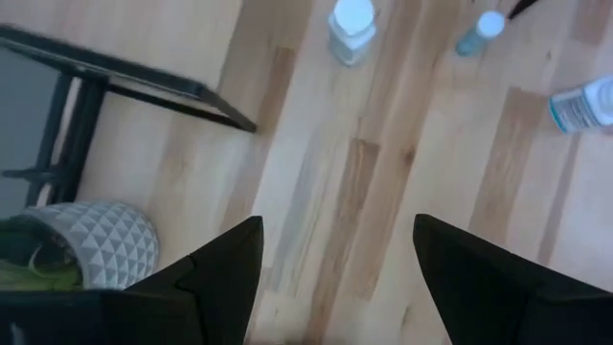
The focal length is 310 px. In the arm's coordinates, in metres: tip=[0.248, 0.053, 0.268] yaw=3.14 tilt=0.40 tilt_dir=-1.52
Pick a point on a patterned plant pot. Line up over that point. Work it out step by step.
Patterned plant pot: at (86, 230)
Going straight down, the gripper lands at: (324, 201)
Offset right in the image ≈ -0.223 m
Offset up in the image ≈ -0.021 m
Image right, in the arm's axes = (cos(yaw), sin(yaw)) = (cos(3.14), sin(3.14)) = (-1.000, 0.002)
Image up, in the arm's axes = (-sin(yaw), cos(yaw)) = (-0.002, -1.000)
Move = offset right × image right + offset up × image up = -0.223 × (-1.000, 0.002) + (-0.021) × (-0.002, -1.000) = (0.223, 0.021) m
Goal = tip + move = (0.248, 0.053) + (0.223, 0.021) = (0.471, 0.074) m
Distance to move = √(0.223² + 0.021²) = 0.224 m
Lined up already (within 0.02 m)? 0.224 ≥ 0.02, so no
